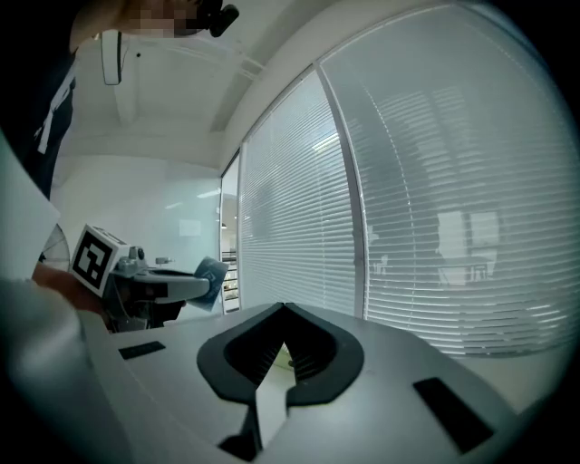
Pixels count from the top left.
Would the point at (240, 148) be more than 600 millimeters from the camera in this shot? Yes.
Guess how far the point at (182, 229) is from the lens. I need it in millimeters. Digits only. 1278
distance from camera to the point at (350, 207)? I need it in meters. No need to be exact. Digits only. 0.47
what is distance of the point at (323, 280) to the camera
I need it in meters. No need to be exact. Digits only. 0.54
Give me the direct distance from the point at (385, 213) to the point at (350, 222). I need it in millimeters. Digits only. 126
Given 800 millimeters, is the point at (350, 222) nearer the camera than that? Yes.
